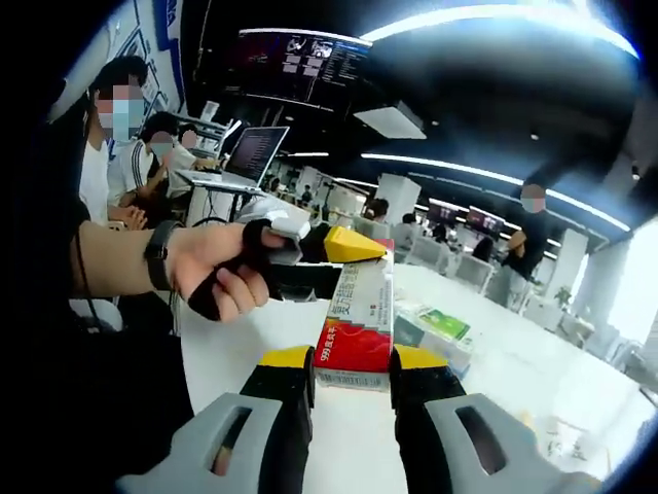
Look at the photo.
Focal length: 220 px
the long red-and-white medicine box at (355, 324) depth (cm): 12.2
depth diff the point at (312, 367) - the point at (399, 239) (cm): -301.7
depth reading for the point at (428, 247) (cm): 279.7
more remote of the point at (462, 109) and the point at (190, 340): point at (462, 109)
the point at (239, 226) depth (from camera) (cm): 18.6
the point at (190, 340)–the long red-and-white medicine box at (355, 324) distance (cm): 19.3
